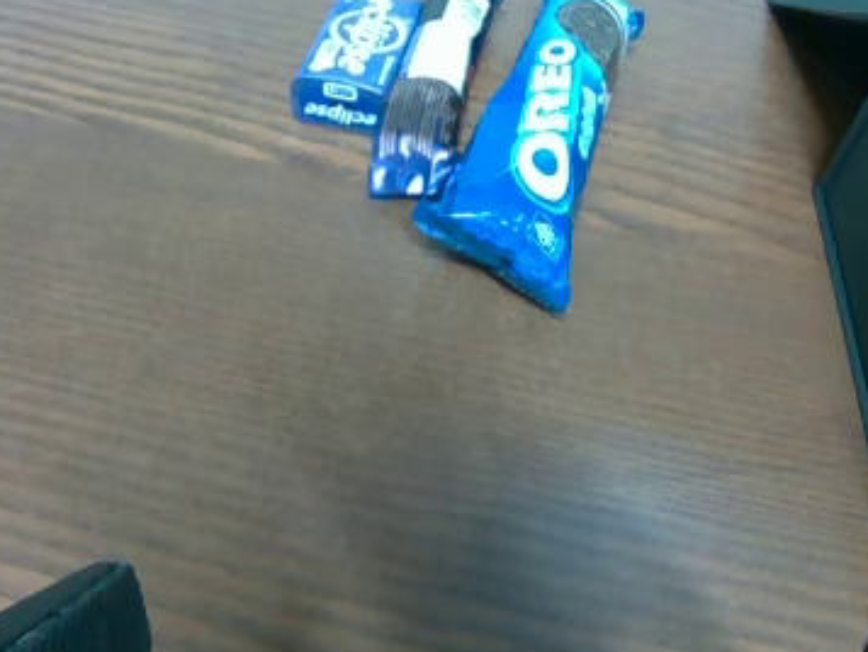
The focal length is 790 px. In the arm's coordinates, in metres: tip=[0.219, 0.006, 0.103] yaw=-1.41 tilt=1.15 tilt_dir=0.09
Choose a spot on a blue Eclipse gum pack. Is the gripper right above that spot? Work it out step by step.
Blue Eclipse gum pack: pixel (346, 74)
Going straight down, the gripper lands: below the image
Offset right in the image ≈ -0.047 m
Offset up in the image ≈ 0.240 m
Image right, in the arm's axes = (cos(yaw), sin(yaw)) = (cos(-1.41), sin(-1.41)) = (0.160, -0.987)
Image up, in the arm's axes = (-sin(yaw), cos(yaw)) = (0.987, 0.160)
Move = offset right × image right + offset up × image up = -0.047 × (0.160, -0.987) + 0.240 × (0.987, 0.160) = (0.229, 0.085) m
Goal = tip + move = (0.219, 0.006) + (0.229, 0.085) = (0.448, 0.091) m
Length of the move = √(0.229² + 0.085²) = 0.244 m
Lined up (within 0.02 m)? 0.244 ≥ 0.02, so no
